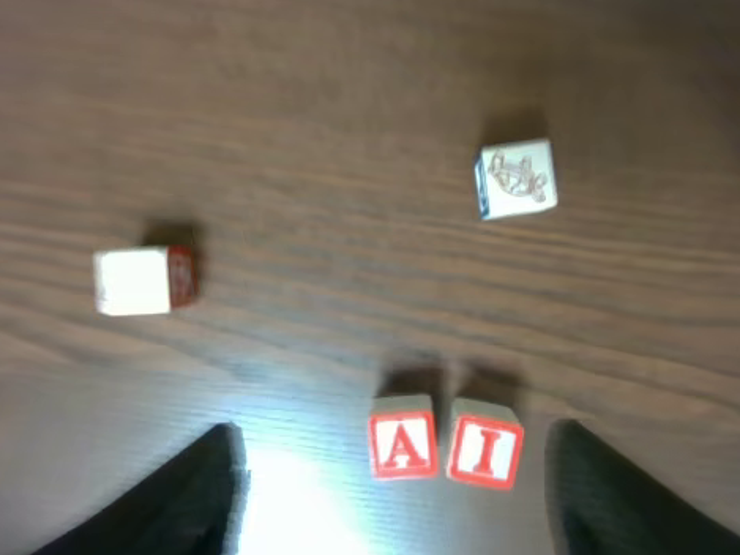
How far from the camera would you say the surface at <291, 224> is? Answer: 26.5 centimetres
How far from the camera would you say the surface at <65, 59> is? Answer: 27.2 centimetres
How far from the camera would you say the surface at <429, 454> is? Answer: 23.3 centimetres
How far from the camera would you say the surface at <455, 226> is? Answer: 25.8 centimetres
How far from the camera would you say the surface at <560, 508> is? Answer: 8.2 centimetres
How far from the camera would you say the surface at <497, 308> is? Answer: 25.8 centimetres
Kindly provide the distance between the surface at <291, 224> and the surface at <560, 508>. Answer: 20.7 centimetres
